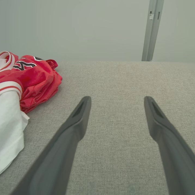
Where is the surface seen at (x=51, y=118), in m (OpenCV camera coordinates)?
(-0.084, 0.038, 0.255)

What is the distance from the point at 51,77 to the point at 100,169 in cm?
18.9

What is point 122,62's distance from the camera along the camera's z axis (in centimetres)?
45.0

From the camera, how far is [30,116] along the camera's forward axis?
0.27 meters

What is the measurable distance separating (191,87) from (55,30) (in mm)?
694

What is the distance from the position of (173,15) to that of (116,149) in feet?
2.46

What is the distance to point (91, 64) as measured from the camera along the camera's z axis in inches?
17.52

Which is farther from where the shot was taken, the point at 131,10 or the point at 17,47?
the point at 17,47

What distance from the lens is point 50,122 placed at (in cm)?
24.9

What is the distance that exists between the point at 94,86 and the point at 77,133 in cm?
24.5

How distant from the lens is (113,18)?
25.54 inches

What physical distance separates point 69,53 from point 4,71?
0.56 m

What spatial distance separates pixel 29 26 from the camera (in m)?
0.71

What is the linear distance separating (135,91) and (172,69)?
0.18 m

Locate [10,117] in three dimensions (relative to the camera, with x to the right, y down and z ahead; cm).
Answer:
(-12.4, 2.8, 20.2)

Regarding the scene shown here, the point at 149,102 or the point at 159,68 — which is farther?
the point at 159,68

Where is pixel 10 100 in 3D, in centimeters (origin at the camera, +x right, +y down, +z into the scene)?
(-12.9, 0.4, 21.0)

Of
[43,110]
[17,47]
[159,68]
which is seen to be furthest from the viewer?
[17,47]

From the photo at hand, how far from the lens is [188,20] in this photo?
2.038 ft

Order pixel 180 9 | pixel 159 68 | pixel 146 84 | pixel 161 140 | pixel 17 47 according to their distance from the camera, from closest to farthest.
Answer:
1. pixel 161 140
2. pixel 146 84
3. pixel 159 68
4. pixel 180 9
5. pixel 17 47

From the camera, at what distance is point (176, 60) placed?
75.7 centimetres

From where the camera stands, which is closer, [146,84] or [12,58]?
[146,84]

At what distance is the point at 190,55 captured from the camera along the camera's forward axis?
2.400ft
